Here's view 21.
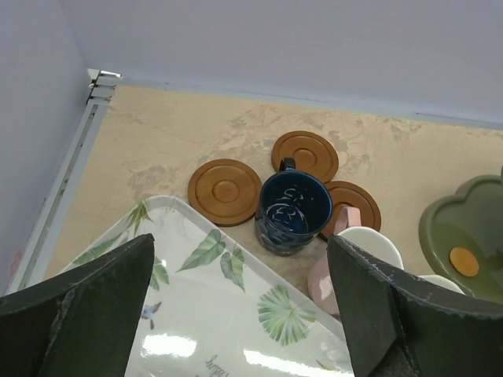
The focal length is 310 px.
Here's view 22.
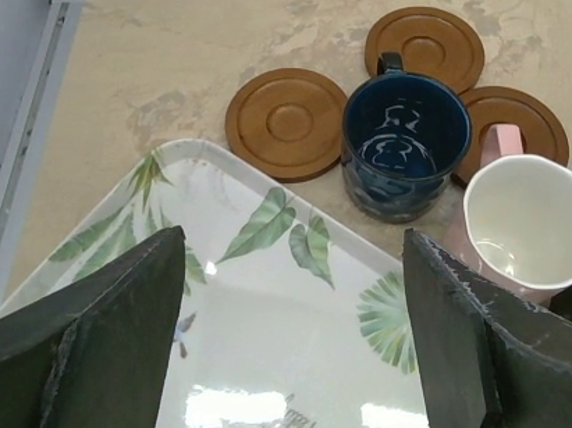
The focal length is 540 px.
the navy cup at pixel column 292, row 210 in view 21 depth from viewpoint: 0.430 metres
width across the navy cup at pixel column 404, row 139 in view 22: 0.085 metres
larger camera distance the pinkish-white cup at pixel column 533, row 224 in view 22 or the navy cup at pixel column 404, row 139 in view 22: the navy cup
